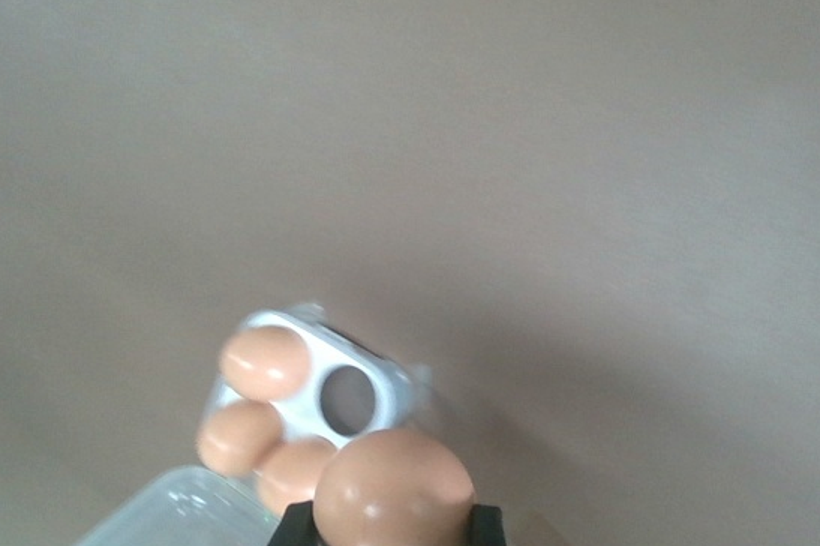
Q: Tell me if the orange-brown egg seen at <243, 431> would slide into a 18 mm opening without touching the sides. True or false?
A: False
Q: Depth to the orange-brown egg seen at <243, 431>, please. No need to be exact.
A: 0.30 m.
